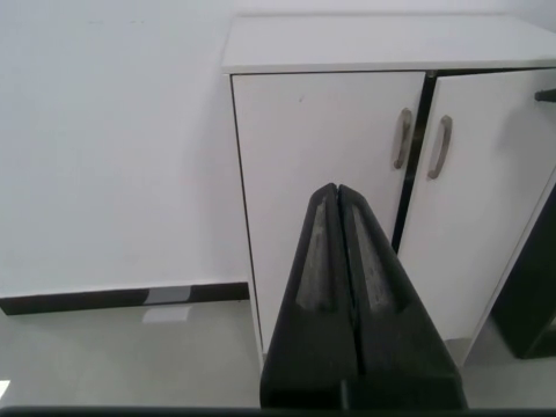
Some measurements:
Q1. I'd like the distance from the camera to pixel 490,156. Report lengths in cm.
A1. 51.0cm.

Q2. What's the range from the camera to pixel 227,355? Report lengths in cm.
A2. 90.2cm.

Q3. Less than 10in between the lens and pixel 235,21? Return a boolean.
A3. False

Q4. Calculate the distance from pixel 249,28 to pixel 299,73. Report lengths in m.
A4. 0.178m.

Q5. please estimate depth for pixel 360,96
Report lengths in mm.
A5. 451mm.

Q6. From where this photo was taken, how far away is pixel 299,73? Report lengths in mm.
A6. 432mm.

